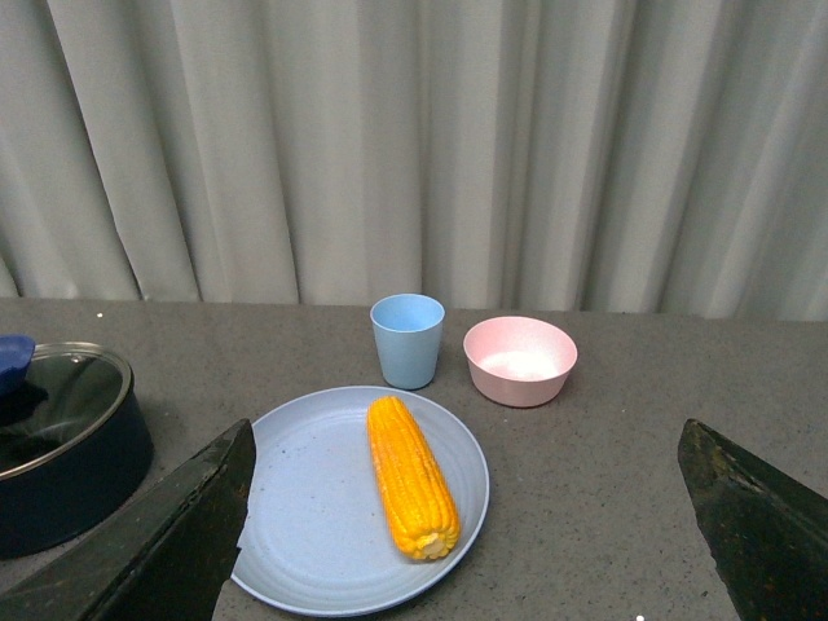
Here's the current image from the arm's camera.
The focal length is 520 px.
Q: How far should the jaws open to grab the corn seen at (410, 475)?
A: About 51 mm
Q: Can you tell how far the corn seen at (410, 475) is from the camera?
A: About 391 mm
